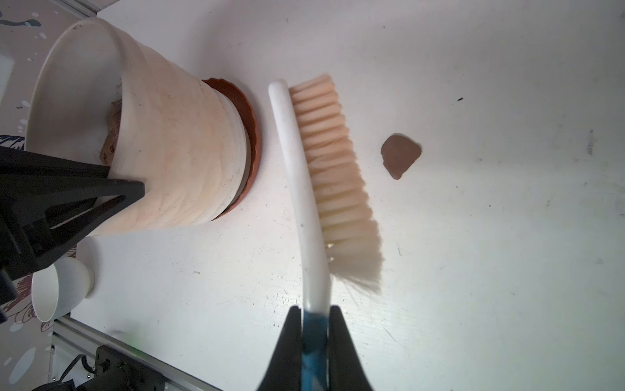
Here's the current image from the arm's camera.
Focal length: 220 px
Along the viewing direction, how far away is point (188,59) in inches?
Around 16.2 inches.
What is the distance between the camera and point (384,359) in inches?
Estimated at 10.0 inches.
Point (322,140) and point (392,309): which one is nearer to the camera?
Looks like point (322,140).
